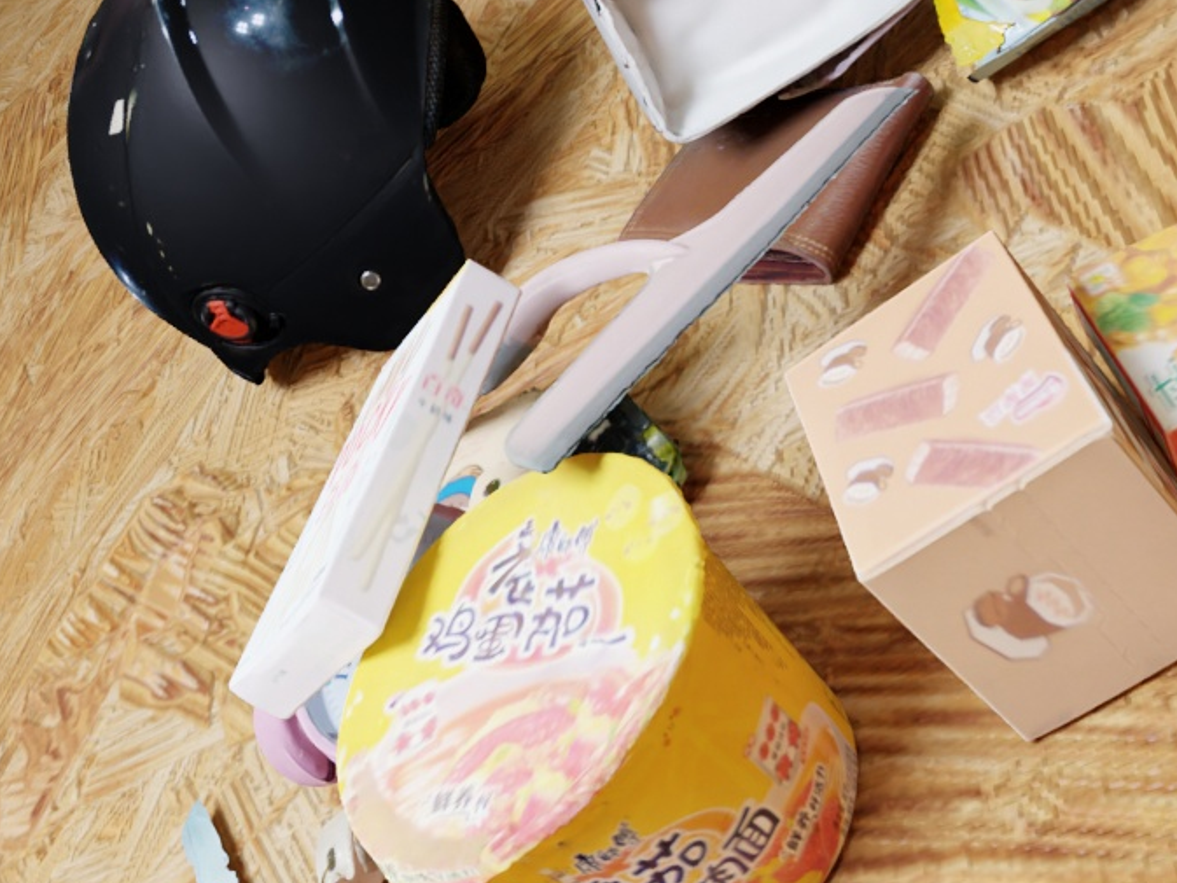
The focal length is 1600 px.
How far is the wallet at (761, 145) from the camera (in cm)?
70.4
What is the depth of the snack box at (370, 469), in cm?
57.0
